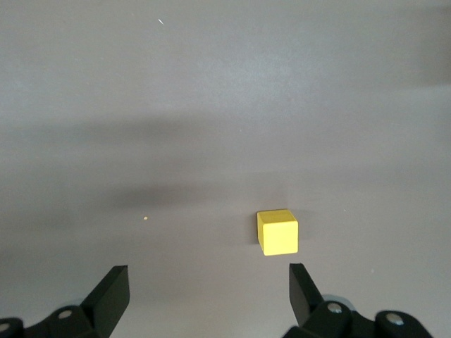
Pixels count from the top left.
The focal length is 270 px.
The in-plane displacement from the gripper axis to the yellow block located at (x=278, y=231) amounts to 8.4 cm to the right and 5.0 cm down.
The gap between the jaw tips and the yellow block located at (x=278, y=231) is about 23.3 cm.
